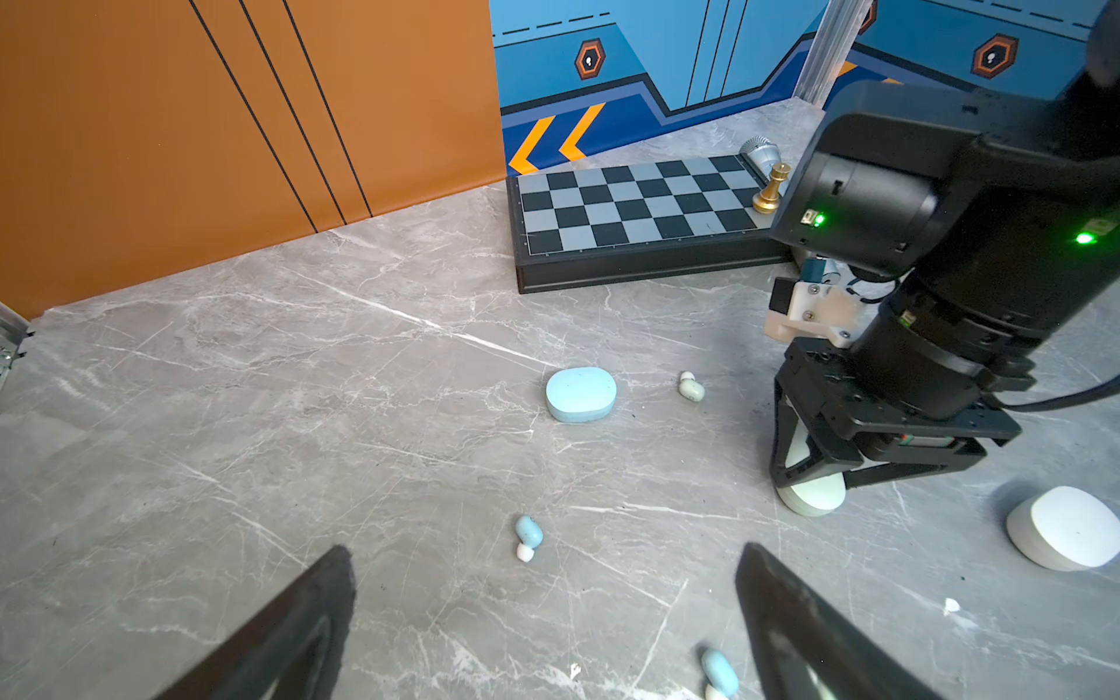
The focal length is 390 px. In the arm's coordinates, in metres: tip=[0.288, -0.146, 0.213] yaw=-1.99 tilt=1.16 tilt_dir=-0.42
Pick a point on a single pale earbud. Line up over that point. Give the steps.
Single pale earbud: pixel (689, 386)
Going straight down, the gripper lands at: (547, 646)
Error right in the picture: about 0.127 m
Error up in the picture: about 0.168 m
Picture right, in the arm's axes = (cos(yaw), sin(yaw)) = (cos(-1.99), sin(-1.99)) = (-0.407, -0.913)
Picture up, in the arm's axes = (-sin(yaw), cos(yaw)) = (0.913, -0.407)
Move = error right * picture right + error up * picture up = 0.127 * (-0.407, -0.913) + 0.168 * (0.913, -0.407) = (0.102, -0.184) m
Target = tip + move = (0.288, -0.146) + (0.102, -0.184) = (0.390, -0.330) m
Length of the move = sqrt(0.102^2 + (-0.184)^2) = 0.210 m
Lined up already (within 0.02 m)? 0.210 >= 0.02, so no
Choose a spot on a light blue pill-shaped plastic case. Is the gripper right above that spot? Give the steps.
Light blue pill-shaped plastic case: pixel (581, 395)
Going straight down, the gripper lands at: (547, 646)
Error right in the picture: about 0.031 m
Error up in the picture: about 0.155 m
Picture right, in the arm's axes = (cos(yaw), sin(yaw)) = (cos(-1.99), sin(-1.99)) = (-0.407, -0.913)
Picture up, in the arm's axes = (-sin(yaw), cos(yaw)) = (0.913, -0.407)
Move = error right * picture right + error up * picture up = 0.031 * (-0.407, -0.913) + 0.155 * (0.913, -0.407) = (0.129, -0.091) m
Target = tip + move = (0.288, -0.146) + (0.129, -0.091) = (0.417, -0.237) m
Length of the move = sqrt(0.129^2 + (-0.091)^2) = 0.158 m
Lined up (within 0.02 m)? 0.158 >= 0.02, so no
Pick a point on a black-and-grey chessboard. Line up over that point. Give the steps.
Black-and-grey chessboard: pixel (637, 199)
Going straight down, the gripper lands at: (547, 646)
Error right in the picture: about 0.112 m
Error up in the picture: about 0.393 m
Picture right, in the arm's axes = (cos(yaw), sin(yaw)) = (cos(-1.99), sin(-1.99)) = (-0.407, -0.913)
Picture up, in the arm's axes = (-sin(yaw), cos(yaw)) = (0.913, -0.407)
Move = error right * picture right + error up * picture up = 0.112 * (-0.407, -0.913) + 0.393 * (0.913, -0.407) = (0.313, -0.262) m
Target = tip + move = (0.288, -0.146) + (0.313, -0.262) = (0.601, -0.408) m
Length of the move = sqrt(0.313^2 + (-0.262)^2) = 0.408 m
Lined up already (within 0.02 m)? 0.408 >= 0.02, so no
